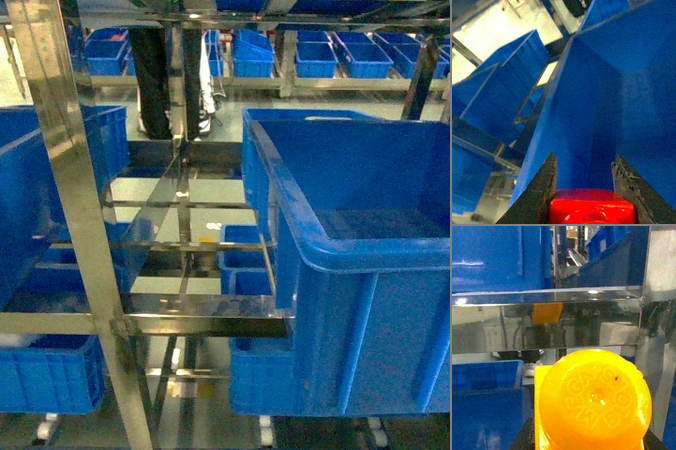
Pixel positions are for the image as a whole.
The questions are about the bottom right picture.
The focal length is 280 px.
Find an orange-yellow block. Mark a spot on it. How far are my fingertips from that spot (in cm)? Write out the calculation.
Where the fingertips would meet: pixel (580, 429), depth ≈ 10.0 cm
Orange-yellow block: pixel (595, 436), depth ≈ 6.4 cm
Forward = object depth - fingertip depth = 6.4 - 10.0 = -3.6 cm
Right of the fingertips ≈ 0.0 cm
Down from the fingertips ≈ -0.6 cm
Total distance = √(forward² + right² + down²) = √((-3.6)² + 0.0² + (-0.6)²) = 3.6 cm
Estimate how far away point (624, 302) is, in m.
0.22
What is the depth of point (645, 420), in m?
0.07
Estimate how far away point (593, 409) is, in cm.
6.5
